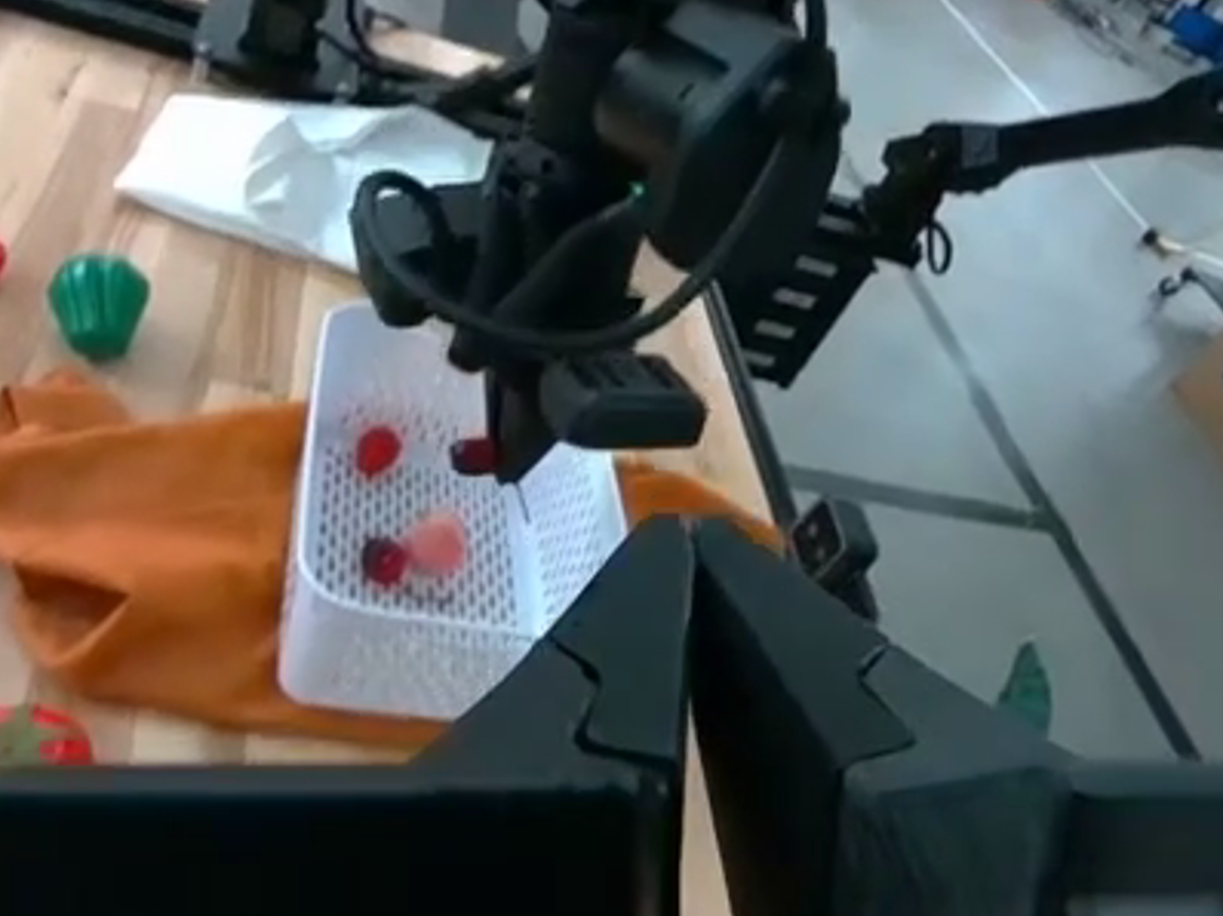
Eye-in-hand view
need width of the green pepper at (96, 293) 0.047 metres
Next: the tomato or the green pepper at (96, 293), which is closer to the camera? The tomato
